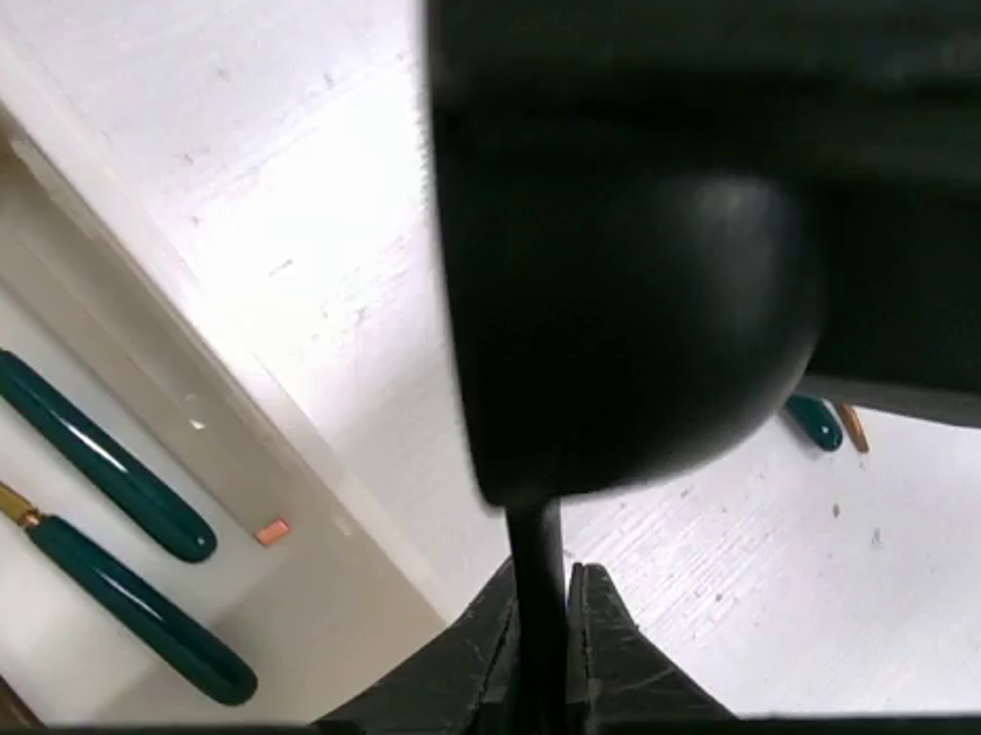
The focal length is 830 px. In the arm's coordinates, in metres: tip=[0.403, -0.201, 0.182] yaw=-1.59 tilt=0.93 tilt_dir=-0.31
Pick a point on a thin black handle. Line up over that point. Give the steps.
Thin black handle: at (536, 551)
Going straight down, the gripper lands at: (408, 527)
Error right in the picture ~ -0.016 m, after correcting for the viewing angle (in raw pixels, the point is right of the landing spot)
Error up in the picture ~ 0.009 m, after correcting for the viewing angle (in raw pixels, the point is below the landing spot)
Picture right, in the arm's axes = (cos(yaw), sin(yaw)) = (cos(-1.59), sin(-1.59)) = (-0.019, -1.000)
Picture up, in the arm's axes = (-sin(yaw), cos(yaw)) = (1.000, -0.019)
Move = error right * picture right + error up * picture up = -0.016 * (-0.019, -1.000) + 0.009 * (1.000, -0.019) = (0.009, 0.016) m
Goal = tip + move = (0.403, -0.201) + (0.009, 0.016) = (0.412, -0.185) m
Length of the move = sqrt(0.009**2 + 0.016**2) = 0.018 m
Lined up already (within 0.02 m)? 0.018 < 0.02, so yes
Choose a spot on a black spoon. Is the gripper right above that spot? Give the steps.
Black spoon: at (622, 288)
Going straight down, the gripper lands at: (408, 527)
Error right in the picture ~ -0.023 m, after correcting for the viewing angle (in raw pixels, the point is right of the landing spot)
Error up in the picture ~ 0.034 m
Picture right, in the arm's axes = (cos(yaw), sin(yaw)) = (cos(-1.59), sin(-1.59)) = (-0.019, -1.000)
Picture up, in the arm's axes = (-sin(yaw), cos(yaw)) = (1.000, -0.019)
Move = error right * picture right + error up * picture up = -0.023 * (-0.019, -1.000) + 0.034 * (1.000, -0.019) = (0.034, 0.022) m
Goal = tip + move = (0.403, -0.201) + (0.034, 0.022) = (0.437, -0.179) m
Length of the move = sqrt(0.034**2 + 0.022**2) = 0.040 m
Lined up (within 0.02 m)? 0.040 >= 0.02, so no
